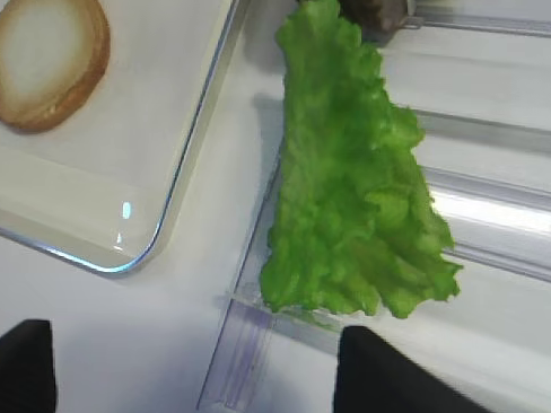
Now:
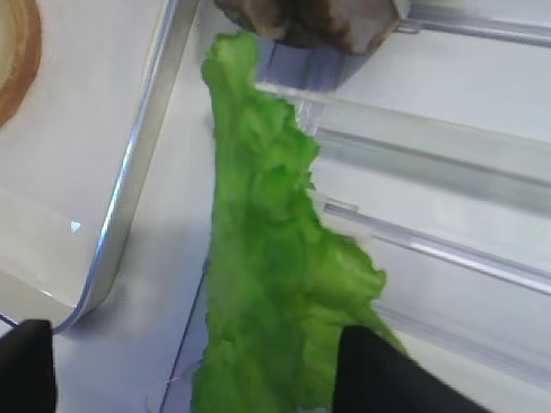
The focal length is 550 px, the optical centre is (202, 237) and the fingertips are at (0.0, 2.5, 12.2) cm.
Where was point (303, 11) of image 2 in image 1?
out of view
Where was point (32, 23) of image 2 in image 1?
[105, 30]
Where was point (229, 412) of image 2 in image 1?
[310, 260]
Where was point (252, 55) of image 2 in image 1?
[333, 7]
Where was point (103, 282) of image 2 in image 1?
[166, 232]
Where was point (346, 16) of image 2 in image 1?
out of view
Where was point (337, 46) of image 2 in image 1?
[370, 22]
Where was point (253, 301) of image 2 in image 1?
[331, 172]
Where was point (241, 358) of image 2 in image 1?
[320, 218]
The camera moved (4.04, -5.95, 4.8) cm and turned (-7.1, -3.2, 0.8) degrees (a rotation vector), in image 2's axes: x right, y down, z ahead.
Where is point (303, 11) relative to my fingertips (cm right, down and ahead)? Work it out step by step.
In image 1: out of view, so can't triangulate
Depth by eye ≈ 15.0 cm
Right of the camera = (x - centre x) * depth / focal length = (303 - 202) * 15.0 / 550 = 2.8 cm
Down from the camera = (y - centre y) * depth / focal length = (11 - 237) * 15.0 / 550 = -6.2 cm
Offset = (right, down, depth) - fingertips = (2.8, -6.2, 15.0) - (0.0, 2.5, 12.2) = (2.8, -8.7, 2.8) cm
Between the fingers? no
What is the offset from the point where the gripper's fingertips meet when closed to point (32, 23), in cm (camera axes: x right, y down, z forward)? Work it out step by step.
In image 1: (105, 30)
Lens distortion: small
Without the rotation = (105, 30) rotated by (7.1, 3.2, -0.8) degrees = (128, -49)
Parallax in x = 128 - 32 = 96 px
Pixels from centre = 128 - 202 = -74 px
Depth = (focal length * move right - pixels from centre * move ahead) / parallax = (550 * 4.04 - (-74) * 4.8) / 96 = (2222 - (-355.2)) / 96 = 2577.2 / 96 = 26.8 cm
Right of the camera = (x - centre x) * depth / focal length = (32 - 202) * 26.8 / 550 = -8.3 cm
Down from the camera = (y - centre y) * depth / focal length = (23 - 237) * 26.8 / 550 = -10.4 cm
Offset = (right, down, depth) - fingertips = (-8.3, -10.4, 26.8) - (0.0, 2.5, 12.2) = (-8.3, -12.9, 14.6) cm
Between the fingers? no
